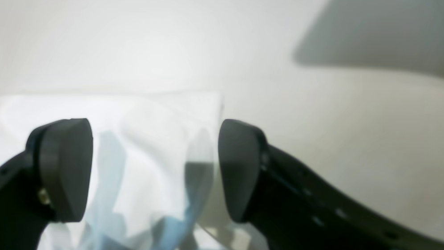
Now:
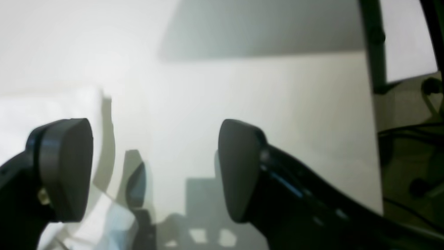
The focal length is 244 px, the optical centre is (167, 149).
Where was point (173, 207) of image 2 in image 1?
out of view
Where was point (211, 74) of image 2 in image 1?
[358, 92]
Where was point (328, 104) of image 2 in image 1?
out of view
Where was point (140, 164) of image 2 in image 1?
hidden
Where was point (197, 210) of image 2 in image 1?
out of view
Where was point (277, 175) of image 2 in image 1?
on the gripper
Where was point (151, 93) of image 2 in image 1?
[272, 108]
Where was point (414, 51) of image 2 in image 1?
out of view
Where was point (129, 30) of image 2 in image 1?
[255, 24]
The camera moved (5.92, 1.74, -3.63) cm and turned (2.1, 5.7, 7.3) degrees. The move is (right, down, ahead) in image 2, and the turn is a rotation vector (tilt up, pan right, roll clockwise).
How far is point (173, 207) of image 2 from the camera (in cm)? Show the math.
In image 1: out of view, so can't triangulate
Depth by eye ≈ 19.8 cm
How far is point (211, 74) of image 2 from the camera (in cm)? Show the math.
In image 1: (358, 92)
Lens distortion: small
Corrected for the turn = (358, 92) rotated by (-2.1, -5.7, -7.3) degrees = (313, 84)
Shift in x = 313 - 211 = 102 px
Pixels from centre = 313 - 167 = 146 px
Depth = (focal length × move right - pixels from centre × move ahead) / shift = (244 × 5.92 - 146 × (-3.63)) / 102 = (1444.48 - (-529.98)) / 102 = 1974.46 / 102 = 19.4 cm
